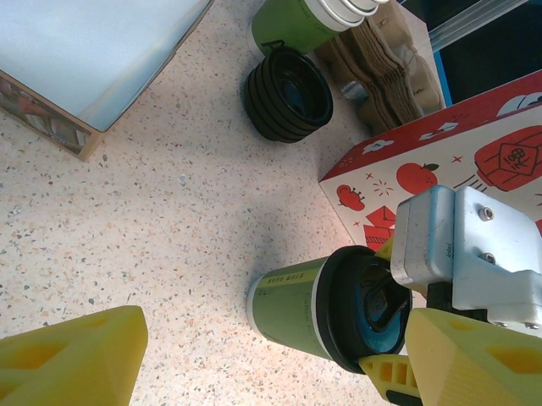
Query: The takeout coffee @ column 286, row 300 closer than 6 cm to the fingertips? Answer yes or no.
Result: No
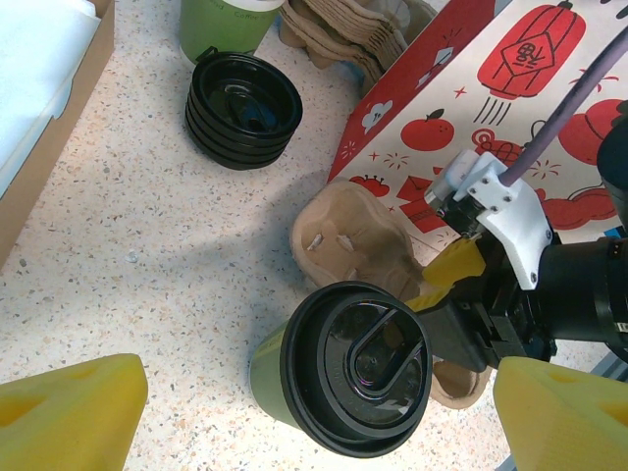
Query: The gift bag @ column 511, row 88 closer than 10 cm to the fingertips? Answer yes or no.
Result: No
